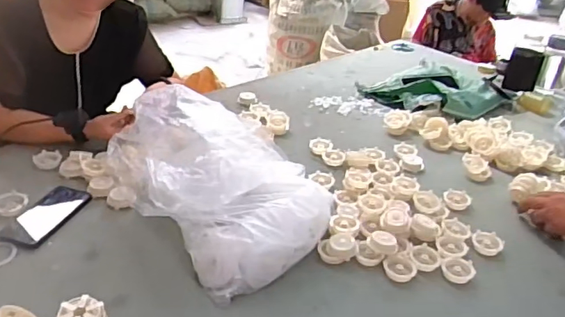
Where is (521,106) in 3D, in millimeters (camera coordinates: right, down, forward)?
(698, -153, 1484)

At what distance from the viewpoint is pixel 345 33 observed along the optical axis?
2679 mm

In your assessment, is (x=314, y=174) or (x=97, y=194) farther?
(x=314, y=174)

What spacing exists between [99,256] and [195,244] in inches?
6.53

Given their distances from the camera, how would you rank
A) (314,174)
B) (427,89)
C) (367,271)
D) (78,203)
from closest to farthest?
(367,271) → (78,203) → (314,174) → (427,89)

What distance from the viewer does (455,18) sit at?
2.63 metres

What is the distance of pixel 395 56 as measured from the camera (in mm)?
1754

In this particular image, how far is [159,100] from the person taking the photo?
985 mm

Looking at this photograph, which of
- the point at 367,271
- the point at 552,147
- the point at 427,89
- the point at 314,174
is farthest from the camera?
the point at 427,89

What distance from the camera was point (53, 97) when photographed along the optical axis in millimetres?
1223

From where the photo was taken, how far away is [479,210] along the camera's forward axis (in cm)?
103.9

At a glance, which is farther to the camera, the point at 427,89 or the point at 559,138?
the point at 427,89

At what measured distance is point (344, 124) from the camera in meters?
1.33

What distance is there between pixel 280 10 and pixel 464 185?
6.181ft

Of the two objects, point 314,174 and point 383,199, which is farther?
point 314,174

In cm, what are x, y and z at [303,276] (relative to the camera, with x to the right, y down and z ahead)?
(3.4, 19.4, 83.7)

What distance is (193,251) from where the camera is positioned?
32.84 inches

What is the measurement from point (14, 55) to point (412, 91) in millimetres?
995

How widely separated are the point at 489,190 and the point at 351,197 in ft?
1.00

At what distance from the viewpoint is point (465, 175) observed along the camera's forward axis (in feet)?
3.79

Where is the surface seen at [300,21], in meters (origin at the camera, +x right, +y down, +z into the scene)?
(0.099, -0.733, 2.723)

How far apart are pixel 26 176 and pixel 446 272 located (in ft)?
2.66

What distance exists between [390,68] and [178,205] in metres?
1.04
